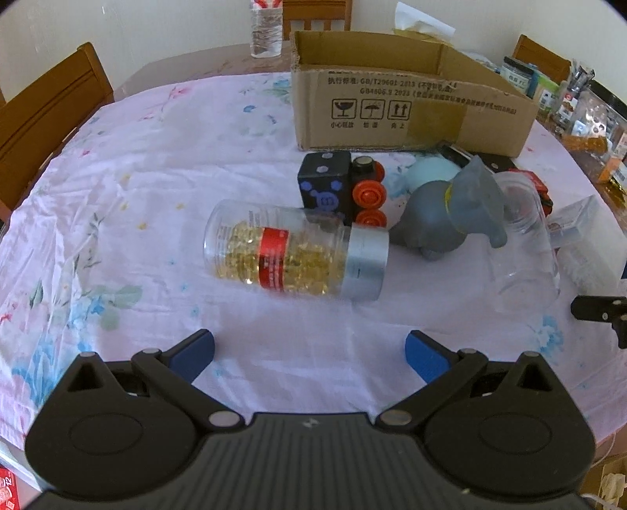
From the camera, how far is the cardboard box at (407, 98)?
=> 204 millimeters
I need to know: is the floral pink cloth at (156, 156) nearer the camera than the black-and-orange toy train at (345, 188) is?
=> no
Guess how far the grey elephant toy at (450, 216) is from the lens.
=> 148 millimeters
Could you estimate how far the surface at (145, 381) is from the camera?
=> 75 millimeters
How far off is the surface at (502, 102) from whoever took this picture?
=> 199 millimeters
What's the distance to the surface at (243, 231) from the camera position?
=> 141 millimeters
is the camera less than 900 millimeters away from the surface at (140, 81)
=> yes
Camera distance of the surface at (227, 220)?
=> 144 millimeters
